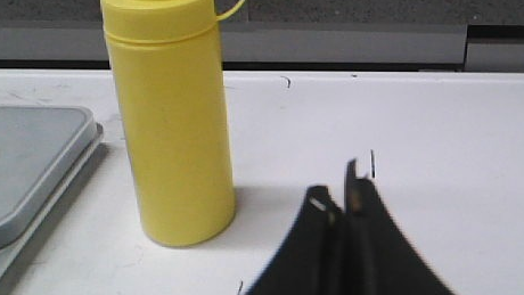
### The bottle won't move. To reach it, does the scale at [30, 150] go up or down in the image?
up

### In terms of the image's left and right, which way does the scale at [30, 150] go to reach the bottle?
right

